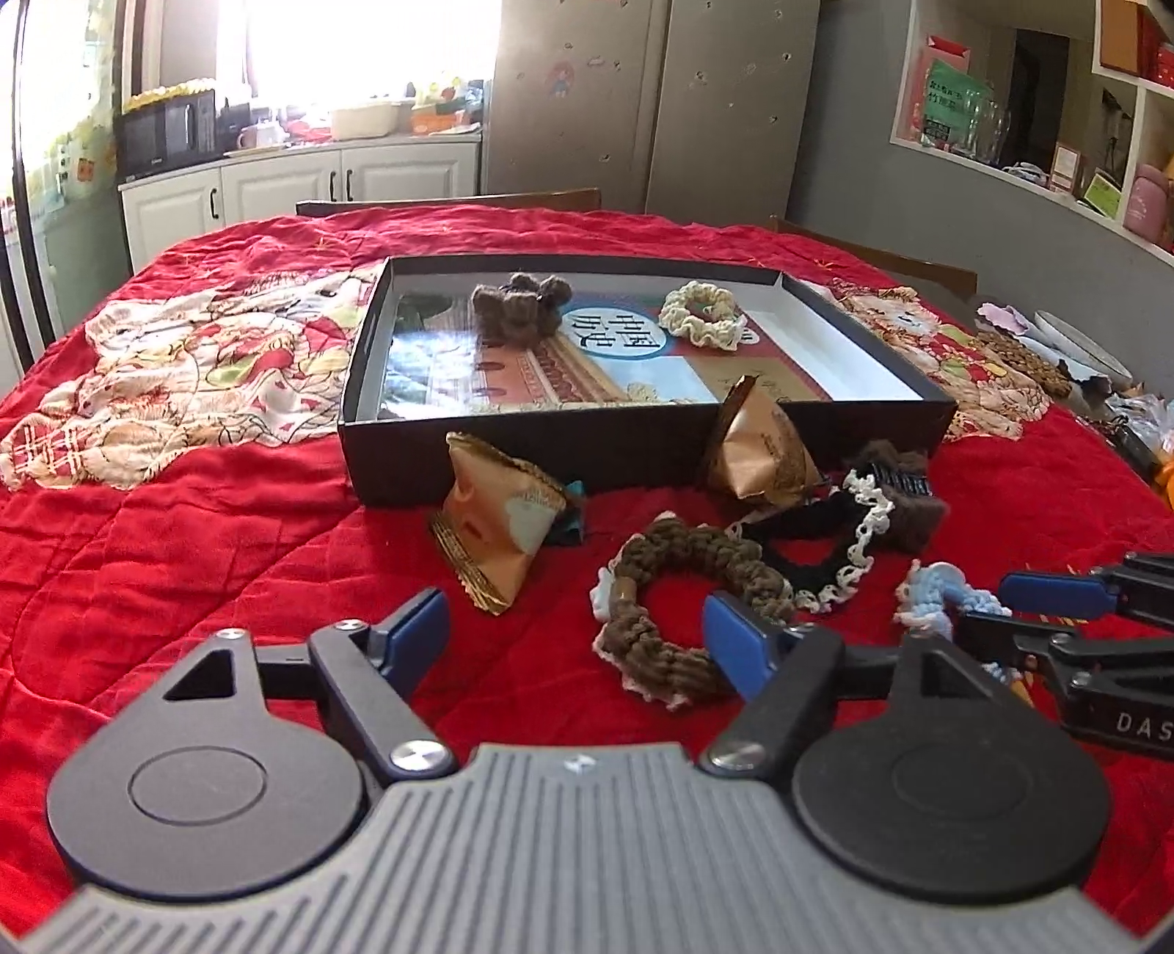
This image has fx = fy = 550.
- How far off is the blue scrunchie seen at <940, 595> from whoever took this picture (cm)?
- approx. 17.3cm
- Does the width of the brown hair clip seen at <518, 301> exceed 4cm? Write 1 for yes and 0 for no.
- 1
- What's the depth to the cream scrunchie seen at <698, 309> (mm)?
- approx. 374mm
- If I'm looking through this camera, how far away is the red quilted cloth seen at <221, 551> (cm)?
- approx. 18.0cm
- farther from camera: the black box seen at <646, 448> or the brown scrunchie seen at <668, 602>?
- the black box
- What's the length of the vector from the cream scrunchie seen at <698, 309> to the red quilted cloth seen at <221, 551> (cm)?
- approx. 33.1cm
